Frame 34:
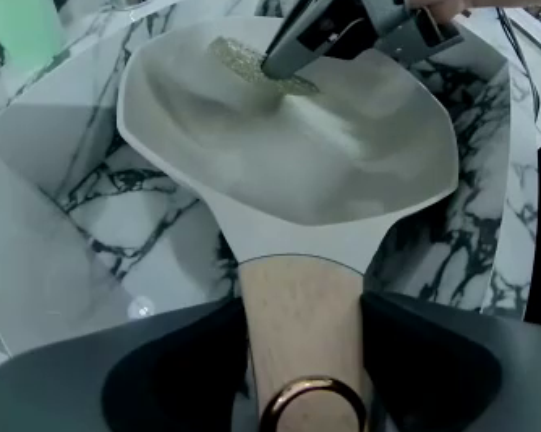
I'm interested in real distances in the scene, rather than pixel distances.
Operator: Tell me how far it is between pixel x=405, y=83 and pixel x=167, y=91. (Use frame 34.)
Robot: 0.270 metres.
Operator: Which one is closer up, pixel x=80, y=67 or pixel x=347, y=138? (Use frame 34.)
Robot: Pixel x=80, y=67.
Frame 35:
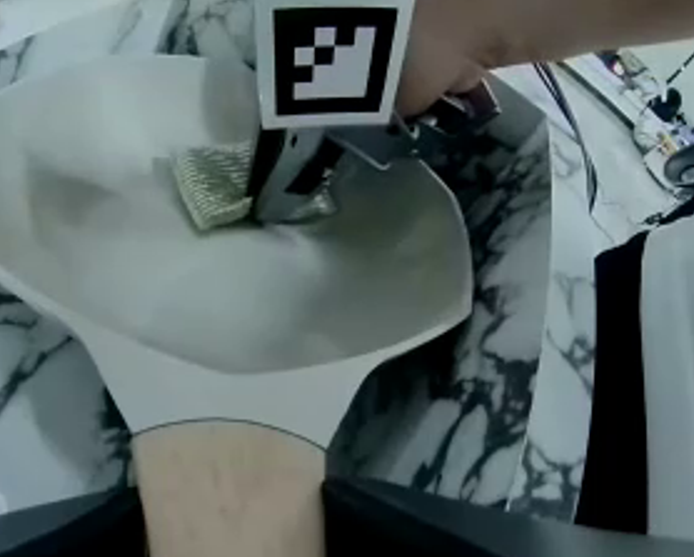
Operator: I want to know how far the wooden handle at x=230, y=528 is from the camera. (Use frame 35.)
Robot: 0.073 metres.
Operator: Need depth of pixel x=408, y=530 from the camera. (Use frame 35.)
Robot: 0.062 metres.
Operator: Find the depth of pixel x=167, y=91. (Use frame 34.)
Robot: 0.226 metres.
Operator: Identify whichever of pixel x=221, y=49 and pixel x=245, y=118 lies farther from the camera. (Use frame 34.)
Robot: Pixel x=245, y=118.
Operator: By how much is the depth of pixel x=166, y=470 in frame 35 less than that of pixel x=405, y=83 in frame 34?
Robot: 0.160 metres.
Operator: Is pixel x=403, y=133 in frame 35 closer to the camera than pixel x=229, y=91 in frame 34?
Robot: Yep.
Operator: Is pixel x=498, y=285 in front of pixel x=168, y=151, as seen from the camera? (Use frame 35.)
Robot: Yep.
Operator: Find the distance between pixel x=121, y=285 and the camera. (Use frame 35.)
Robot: 0.186 metres.
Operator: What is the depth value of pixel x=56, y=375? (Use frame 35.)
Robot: 0.188 metres.
